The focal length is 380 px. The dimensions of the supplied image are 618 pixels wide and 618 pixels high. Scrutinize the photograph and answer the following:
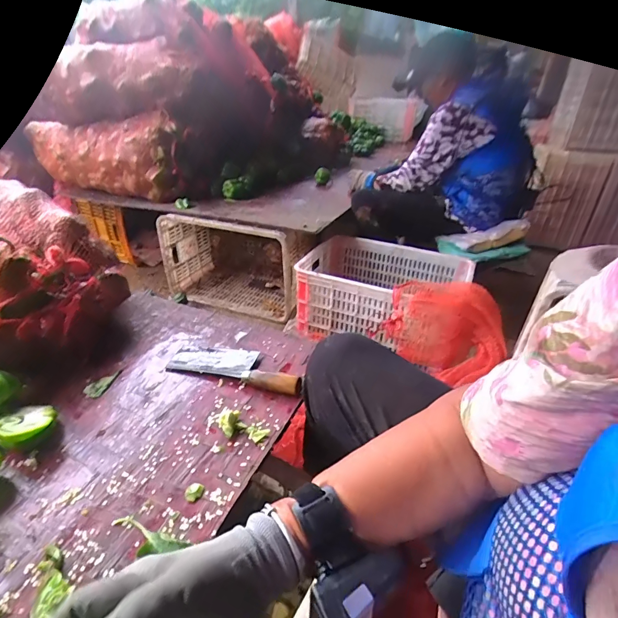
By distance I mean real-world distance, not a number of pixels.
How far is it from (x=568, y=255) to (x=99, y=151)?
150.7 cm

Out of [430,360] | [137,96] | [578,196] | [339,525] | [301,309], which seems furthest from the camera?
[578,196]

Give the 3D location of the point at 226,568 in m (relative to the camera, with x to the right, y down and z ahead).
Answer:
(-0.054, 0.169, 0.249)

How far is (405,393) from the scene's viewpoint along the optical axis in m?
0.483

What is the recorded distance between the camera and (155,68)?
4.452 ft

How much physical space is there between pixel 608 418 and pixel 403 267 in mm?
1217

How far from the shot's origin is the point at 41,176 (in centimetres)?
169.9

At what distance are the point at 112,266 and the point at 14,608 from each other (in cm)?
55.8

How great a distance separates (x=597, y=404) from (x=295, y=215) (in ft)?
4.154

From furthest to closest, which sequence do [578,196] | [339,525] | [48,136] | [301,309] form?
[578,196], [48,136], [301,309], [339,525]

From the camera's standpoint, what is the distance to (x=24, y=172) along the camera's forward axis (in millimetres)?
1667

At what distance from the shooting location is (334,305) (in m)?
1.174

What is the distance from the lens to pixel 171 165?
1.409m

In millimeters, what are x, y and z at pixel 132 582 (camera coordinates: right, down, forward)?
(-114, 177, 247)

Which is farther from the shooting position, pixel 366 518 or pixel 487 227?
pixel 487 227

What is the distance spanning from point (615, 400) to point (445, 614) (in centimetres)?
25.1

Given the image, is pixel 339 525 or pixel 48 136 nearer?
pixel 339 525

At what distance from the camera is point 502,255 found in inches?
54.60

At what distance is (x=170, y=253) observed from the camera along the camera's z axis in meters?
1.447

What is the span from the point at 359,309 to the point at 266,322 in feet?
1.304

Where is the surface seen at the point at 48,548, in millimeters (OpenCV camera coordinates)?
(-282, 260, 414)

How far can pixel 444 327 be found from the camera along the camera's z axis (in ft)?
3.424

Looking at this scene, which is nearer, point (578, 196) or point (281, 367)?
point (281, 367)
